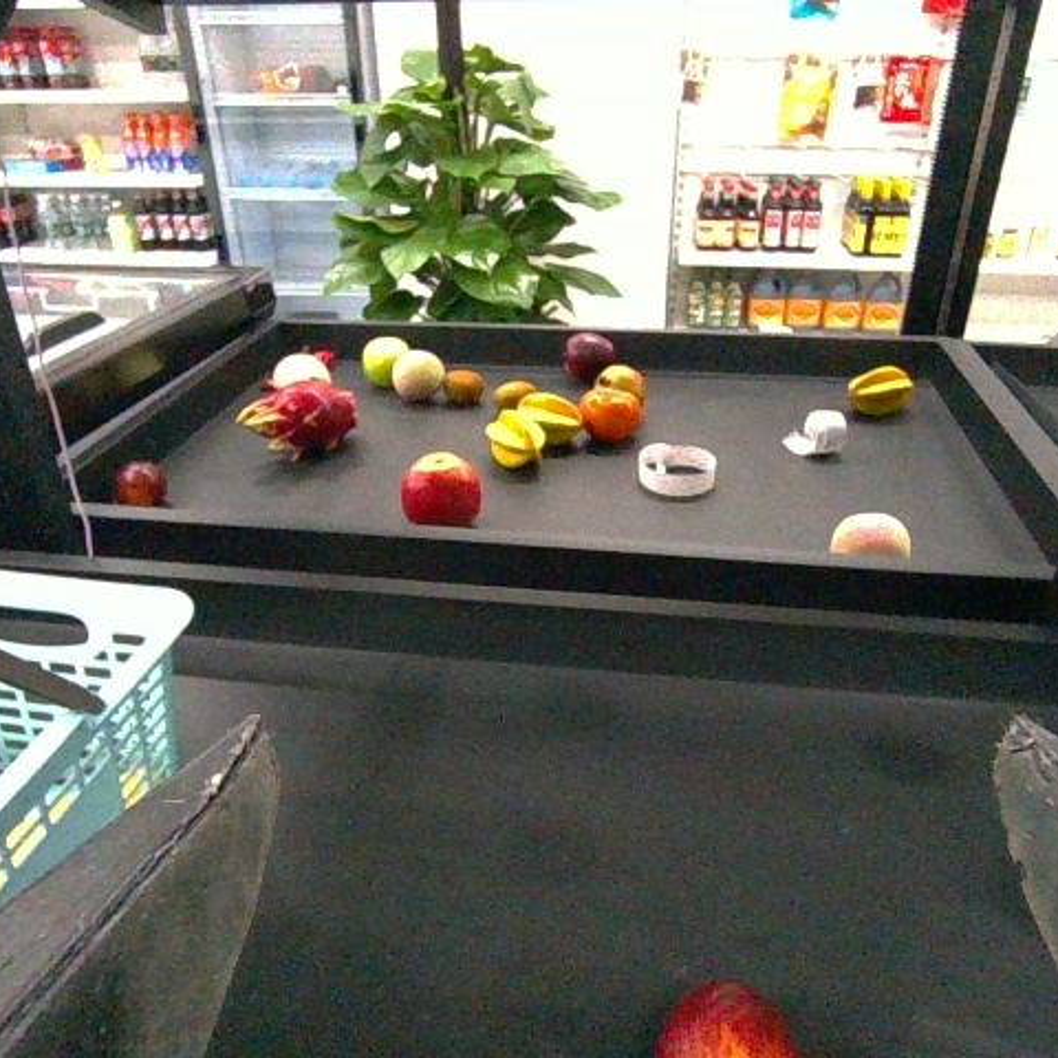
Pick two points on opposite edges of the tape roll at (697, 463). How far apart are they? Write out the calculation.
Physical size ≈ 9.5 cm
Opposite edges: (640, 470), (715, 470)
Apparent size = 715 - 640 = 75 px
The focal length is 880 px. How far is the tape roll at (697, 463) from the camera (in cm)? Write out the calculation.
Depth = focal length * physical size / apparent size = 880 * 9.5 / 75 = 111.5 cm
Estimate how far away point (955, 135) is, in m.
1.541
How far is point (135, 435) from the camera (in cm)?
113.7
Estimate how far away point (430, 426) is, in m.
1.292
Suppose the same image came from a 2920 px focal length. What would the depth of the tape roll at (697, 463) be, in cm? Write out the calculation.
Depth = focal length * physical size / apparent size = 2920 * 9.5 / 75 = 369.9 cm
